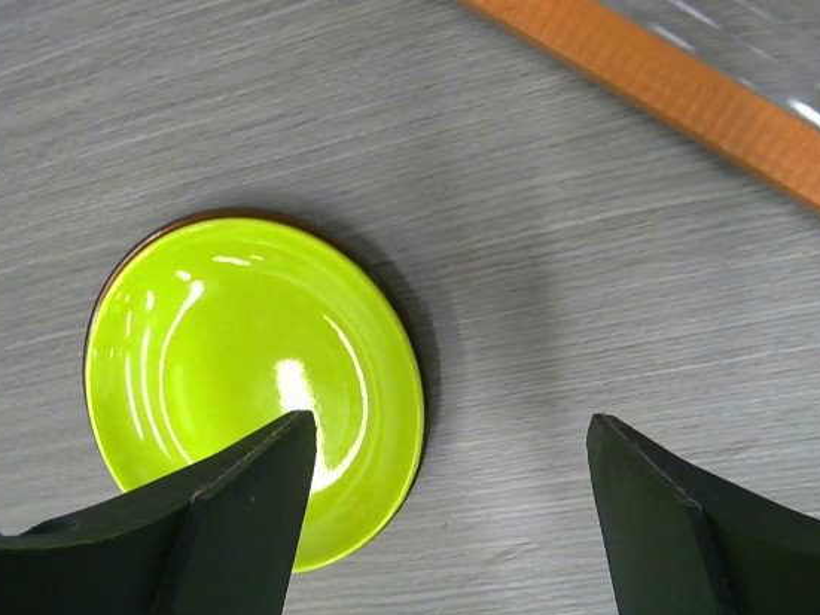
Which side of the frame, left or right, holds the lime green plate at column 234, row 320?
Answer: left
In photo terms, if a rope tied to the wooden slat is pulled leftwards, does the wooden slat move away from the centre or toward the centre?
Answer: toward the centre
